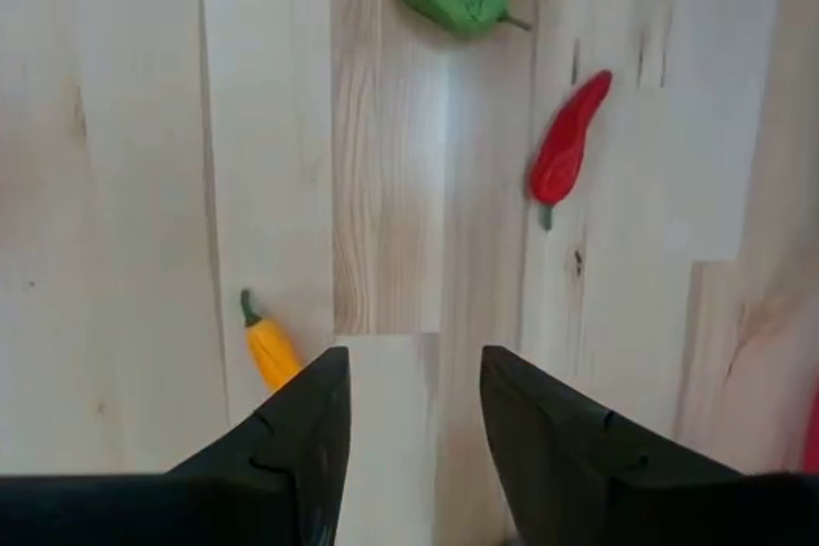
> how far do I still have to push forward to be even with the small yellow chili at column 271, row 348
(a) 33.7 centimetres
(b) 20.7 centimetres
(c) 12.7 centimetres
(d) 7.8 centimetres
d
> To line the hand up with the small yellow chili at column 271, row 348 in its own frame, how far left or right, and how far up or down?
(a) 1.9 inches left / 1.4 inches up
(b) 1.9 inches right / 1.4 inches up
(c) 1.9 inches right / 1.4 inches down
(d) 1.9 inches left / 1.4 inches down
d
